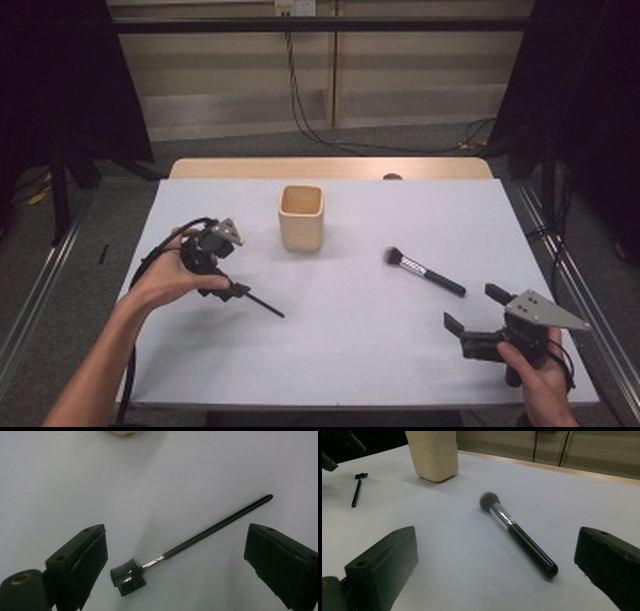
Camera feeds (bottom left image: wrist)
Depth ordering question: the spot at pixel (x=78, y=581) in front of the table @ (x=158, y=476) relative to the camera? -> yes
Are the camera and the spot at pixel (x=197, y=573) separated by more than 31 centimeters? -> no
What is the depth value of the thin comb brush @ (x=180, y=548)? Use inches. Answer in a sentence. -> The estimated depth of the thin comb brush @ (x=180, y=548) from the camera is 5.8 inches.
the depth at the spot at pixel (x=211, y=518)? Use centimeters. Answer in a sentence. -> The distance between the lens and the spot at pixel (x=211, y=518) is 15.1 centimeters.
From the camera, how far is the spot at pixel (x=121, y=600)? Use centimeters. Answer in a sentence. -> Relative to the camera, the spot at pixel (x=121, y=600) sits at a depth of 14.1 centimeters.
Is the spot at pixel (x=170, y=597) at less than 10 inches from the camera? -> yes
